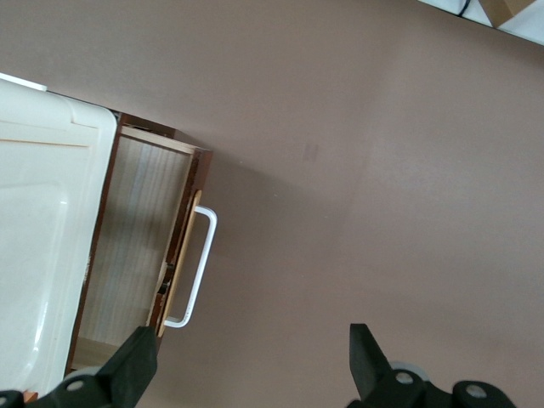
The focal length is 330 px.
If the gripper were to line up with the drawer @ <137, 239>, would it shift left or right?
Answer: Left.
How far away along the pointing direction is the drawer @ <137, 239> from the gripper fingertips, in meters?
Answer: 0.269 m.
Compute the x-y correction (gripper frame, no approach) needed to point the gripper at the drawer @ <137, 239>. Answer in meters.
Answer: Left by 0.167 m, down by 0.033 m.
